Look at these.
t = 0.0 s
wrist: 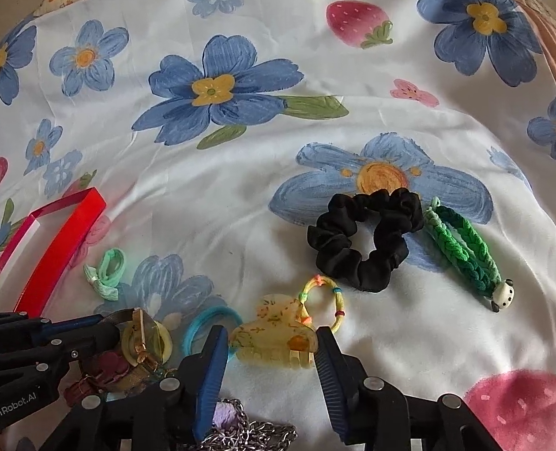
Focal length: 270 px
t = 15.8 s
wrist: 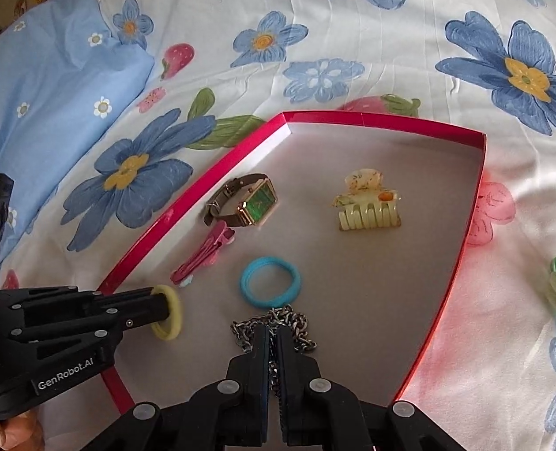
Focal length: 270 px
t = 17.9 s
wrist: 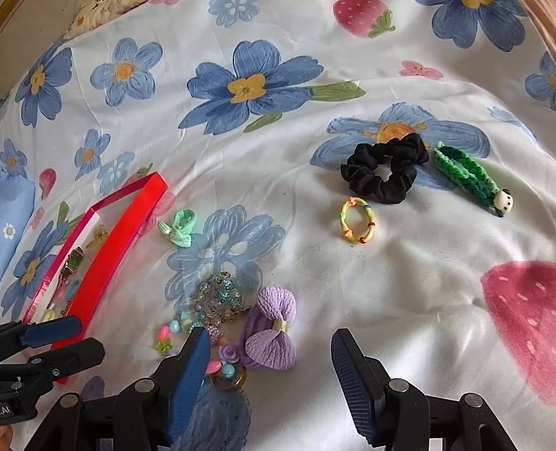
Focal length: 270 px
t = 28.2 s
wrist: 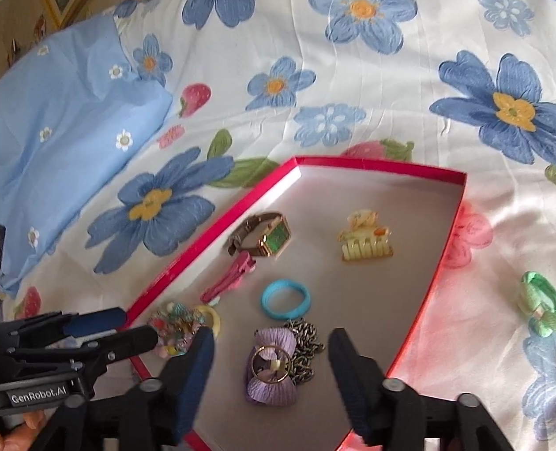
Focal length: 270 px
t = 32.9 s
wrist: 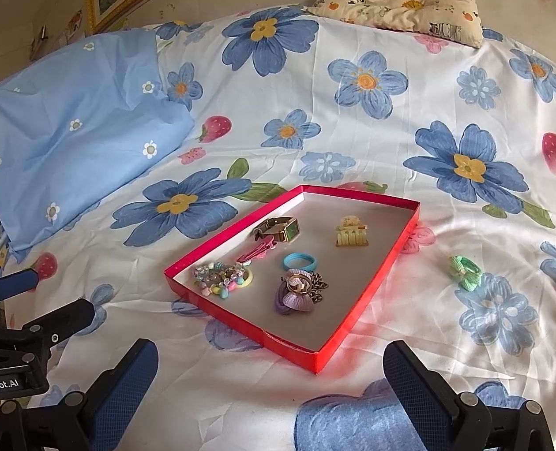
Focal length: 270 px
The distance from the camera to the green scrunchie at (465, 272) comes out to 23.7 cm.
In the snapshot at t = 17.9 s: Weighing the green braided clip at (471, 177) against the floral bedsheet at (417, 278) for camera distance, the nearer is the floral bedsheet.
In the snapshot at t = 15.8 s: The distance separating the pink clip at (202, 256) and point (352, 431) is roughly 16.0 cm.
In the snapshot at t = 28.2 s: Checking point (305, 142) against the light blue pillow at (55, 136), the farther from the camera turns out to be the light blue pillow at (55, 136).
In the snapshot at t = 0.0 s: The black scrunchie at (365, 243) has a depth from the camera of 15.9 cm.
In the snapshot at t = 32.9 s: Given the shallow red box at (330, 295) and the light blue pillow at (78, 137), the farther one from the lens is the light blue pillow.
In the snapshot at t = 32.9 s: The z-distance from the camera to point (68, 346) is 21.2 cm.
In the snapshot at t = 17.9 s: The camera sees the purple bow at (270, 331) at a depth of 14.3 cm.
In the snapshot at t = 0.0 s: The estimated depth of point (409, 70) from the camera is 36.8 cm.
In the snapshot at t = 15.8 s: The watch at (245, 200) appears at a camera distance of 19.7 cm.
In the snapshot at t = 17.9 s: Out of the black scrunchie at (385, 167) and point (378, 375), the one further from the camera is the black scrunchie at (385, 167).
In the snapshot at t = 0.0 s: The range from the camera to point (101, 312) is 17.0 cm.
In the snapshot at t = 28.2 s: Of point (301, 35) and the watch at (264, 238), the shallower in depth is the watch at (264, 238).
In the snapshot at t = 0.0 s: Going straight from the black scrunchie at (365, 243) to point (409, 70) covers 38.7 cm.
